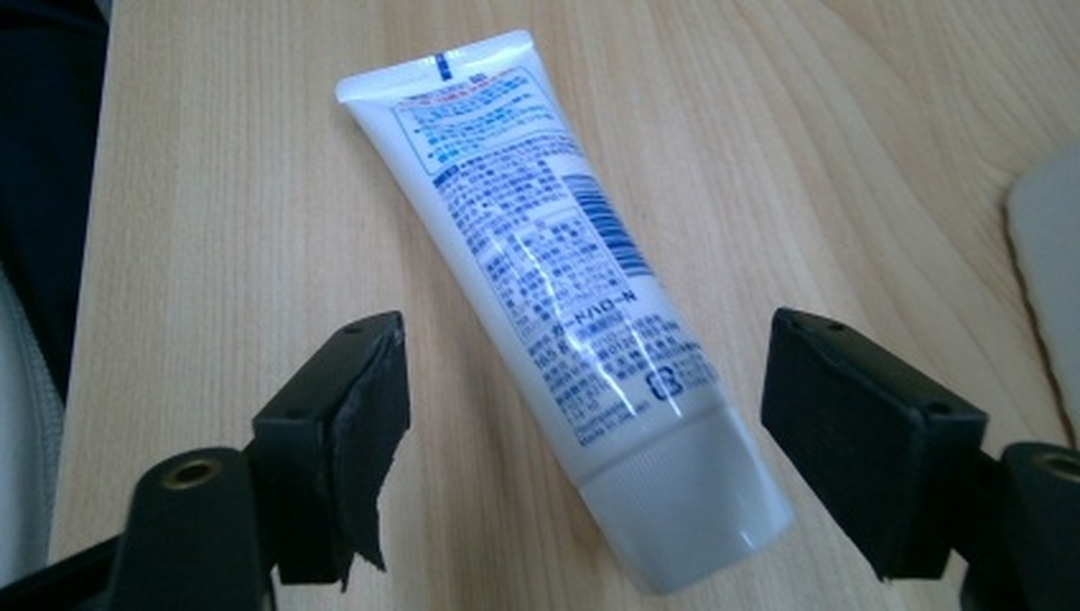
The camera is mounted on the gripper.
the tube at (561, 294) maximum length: 15.5cm
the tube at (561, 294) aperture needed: 3.9cm
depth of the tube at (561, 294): 12.1cm
